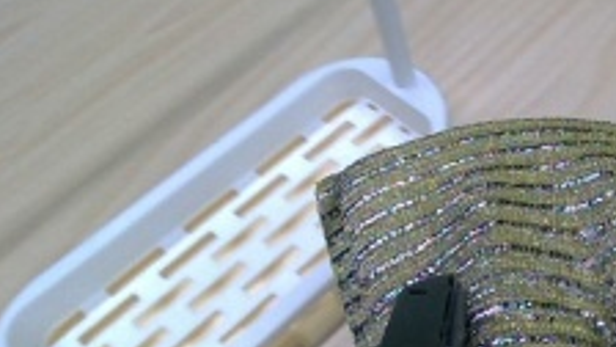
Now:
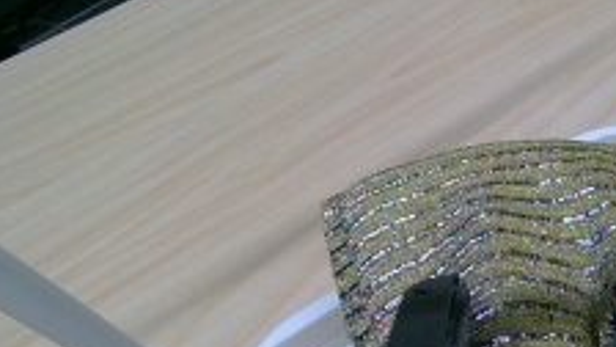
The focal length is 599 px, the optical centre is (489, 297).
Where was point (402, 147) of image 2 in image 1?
[158, 102]
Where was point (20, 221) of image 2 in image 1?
out of view
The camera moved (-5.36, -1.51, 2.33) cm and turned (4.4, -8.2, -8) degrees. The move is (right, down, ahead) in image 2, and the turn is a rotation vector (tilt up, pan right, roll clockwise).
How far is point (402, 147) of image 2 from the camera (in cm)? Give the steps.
Same point in image 1: (158, 102)
Lens distortion: small
With the camera's turn undone = (158, 102) rotated by (-4.4, 8.2, 8) degrees = (292, 127)
Shift in x = 292 - 402 = -110 px
Pixels from centre = 292 - 489 = -197 px
Depth = (focal length × move right - pixels from centre × move ahead) / shift = (599 × (-5.36) - (-197) × 2.33) / (-110) = (-3210.64 - (-459.01)) / (-110) = -2751.63 / (-110) = 25.0 cm
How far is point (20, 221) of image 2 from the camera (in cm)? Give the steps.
Same point in image 1: out of view, so can't triangulate
Estimated depth ≈ 25.4 cm
